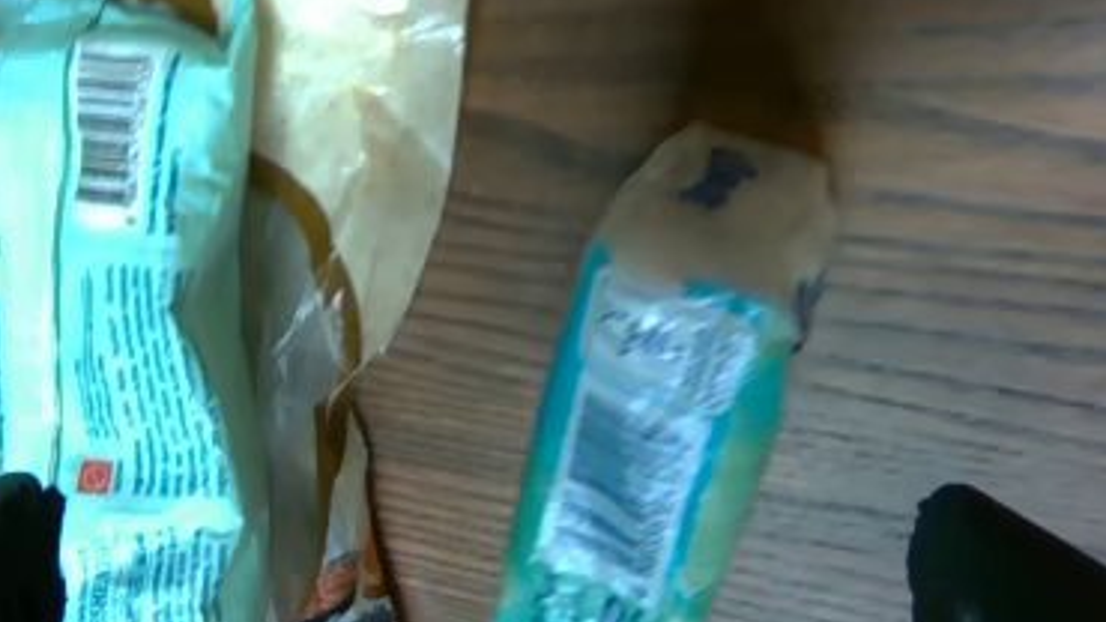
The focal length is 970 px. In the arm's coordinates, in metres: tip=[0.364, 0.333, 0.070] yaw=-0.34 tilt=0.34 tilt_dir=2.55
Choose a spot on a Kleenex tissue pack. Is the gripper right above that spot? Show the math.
Kleenex tissue pack: pixel (656, 426)
Spot straight below the gripper: (573, 408)
Gap right in the image: about 0.010 m
Gap up in the image: about 0.001 m
Image right, in the arm's axes = (cos(yaw), sin(yaw)) = (cos(-0.34), sin(-0.34)) = (0.943, -0.333)
Image up, in the arm's axes = (-sin(yaw), cos(yaw)) = (0.333, 0.943)
Move = gap right * image right + gap up * image up = 0.010 * (0.943, -0.333) + 0.001 * (0.333, 0.943) = (0.010, -0.002) m
Goal = tip + move = (0.364, 0.333) + (0.010, -0.002) = (0.374, 0.331) m
Distance to move = sqrt(0.010^2 + (-0.002)^2) = 0.010 m
Lined up (within 0.02 m)? 0.010 < 0.02, so yes
